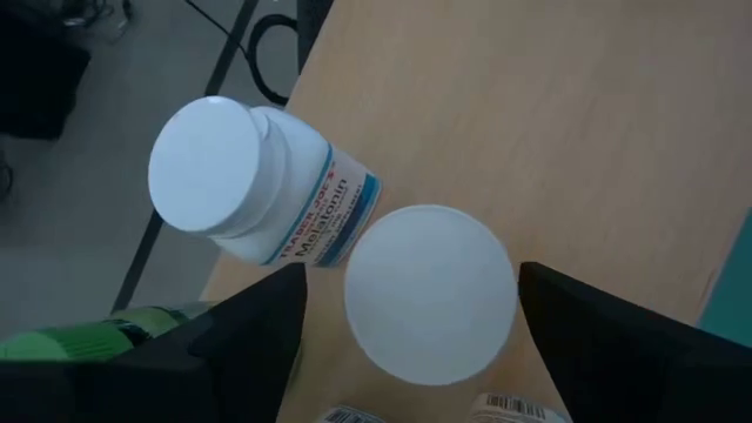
Prompt: How far should the jaws open to grab the white-capped bottle located at [429, 295], in cm?
Response: 4.1 cm

Prompt: Could you work out the distance between the melatonin bottle located at [253, 176] and the white-capped bottle located at [429, 295], in cm?
Response: 5.2 cm

Prompt: The melatonin bottle located at [253, 176] — depth, in cm?
Response: 9.4 cm

